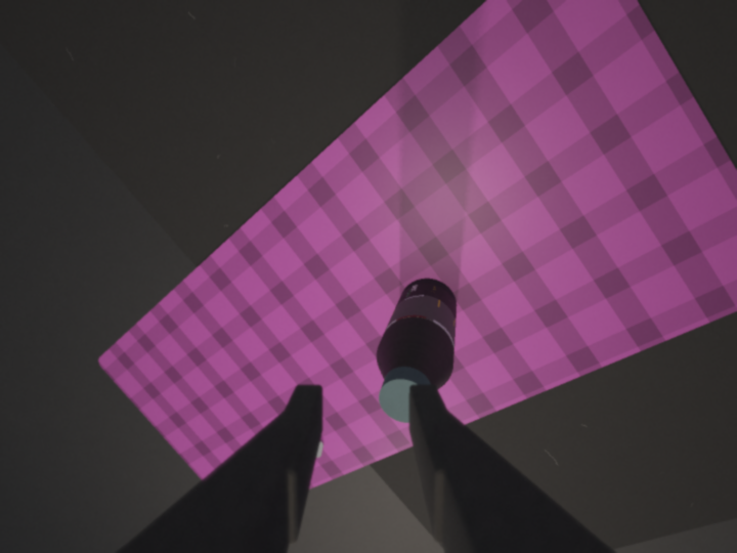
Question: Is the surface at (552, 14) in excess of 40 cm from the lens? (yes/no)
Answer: no

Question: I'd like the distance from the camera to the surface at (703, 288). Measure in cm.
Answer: It's 27.7 cm away.

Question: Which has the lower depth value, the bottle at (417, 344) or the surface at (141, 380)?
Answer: It's the bottle at (417, 344).

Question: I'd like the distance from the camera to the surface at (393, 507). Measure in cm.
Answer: That's 138.9 cm.

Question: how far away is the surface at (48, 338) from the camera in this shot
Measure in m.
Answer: I'd say 1.588 m.

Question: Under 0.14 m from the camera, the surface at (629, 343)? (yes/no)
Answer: no

